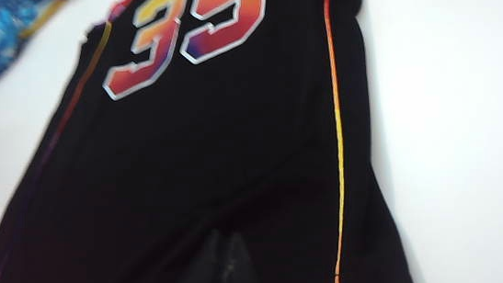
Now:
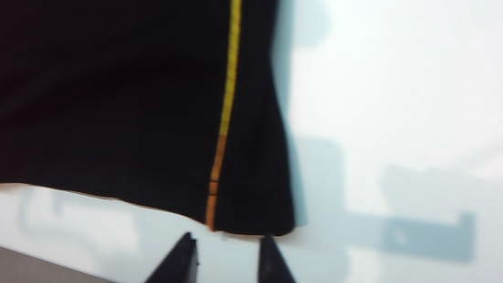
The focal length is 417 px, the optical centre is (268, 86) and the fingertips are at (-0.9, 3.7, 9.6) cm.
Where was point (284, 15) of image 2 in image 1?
[378, 135]
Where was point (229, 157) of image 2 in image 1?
[345, 250]
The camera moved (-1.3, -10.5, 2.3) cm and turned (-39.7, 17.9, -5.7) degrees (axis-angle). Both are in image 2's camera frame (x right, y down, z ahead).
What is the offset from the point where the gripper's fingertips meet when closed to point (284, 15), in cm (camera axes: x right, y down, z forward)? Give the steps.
In image 1: (378, 135)
Lens distortion: small
Corrected for the turn = (378, 135) rotated by (39.7, -17.9, 5.7) degrees = (257, -177)
Disparity in y = -177 - 15 = -192 px
Pixels from centre = -177 - 86 = -263 px
Depth = (focal length × move down - pixels from centre × move ahead) / disparity = (417 × (-10.5) - (-263) × 2.3) / (-192) = (-4378.5 - (-604.9)) / (-192) = -3773.6 / (-192) = 19.7 cm
Right of the camera = (x - centre x) × depth / focal length = (284 - 268) × 19.7 / 417 = 0.8 cm
Down from the camera = (y - centre y) × depth / focal length = (15 - 86) × 19.7 / 417 = -3.4 cm
Offset = (right, down, depth) - fingertips = (0.8, -3.4, 19.7) - (-0.9, 3.7, 9.6) = (1.7, -7.1, 10.1) cm
Between the fingers? no
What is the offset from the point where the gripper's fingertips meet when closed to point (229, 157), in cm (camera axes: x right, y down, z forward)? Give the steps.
In image 1: (345, 250)
Lens distortion: small
Corrected for the turn = (345, 250) rotated by (39.7, -17.9, 5.7) degrees = (207, -54)
Disparity in y = -54 - 157 = -211 px
Pixels from centre = -54 - 86 = -140 px
Depth = (focal length × move down - pixels from centre × move ahead) / disparity = (417 × (-10.5) - (-140) × 2.3) / (-211) = (-4378.5 - (-322)) / (-211) = -4056.5 / (-211) = 19.2 cm
Right of the camera = (x - centre x) × depth / focal length = (229 - 268) × 19.2 / 417 = -1.8 cm
Down from the camera = (y - centre y) × depth / focal length = (157 - 86) × 19.2 / 417 = 3.3 cm
Offset = (right, down, depth) - fingertips = (-1.8, 3.3, 19.2) - (-0.9, 3.7, 9.6) = (-0.9, -0.4, 9.6) cm
Between the fingers? no
